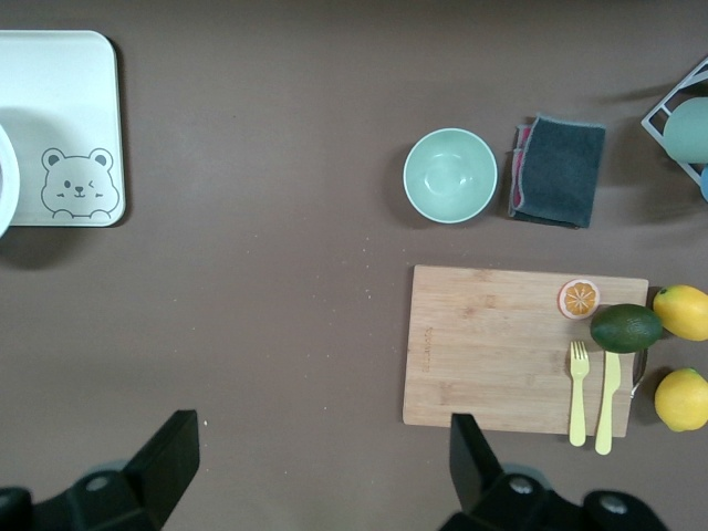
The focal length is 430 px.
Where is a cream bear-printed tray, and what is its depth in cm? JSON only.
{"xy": [60, 111], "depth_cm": 60.0}
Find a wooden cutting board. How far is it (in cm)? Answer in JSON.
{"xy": [490, 336], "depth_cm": 60.9}
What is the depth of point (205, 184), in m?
0.61
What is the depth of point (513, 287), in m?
0.60
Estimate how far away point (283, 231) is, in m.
0.61
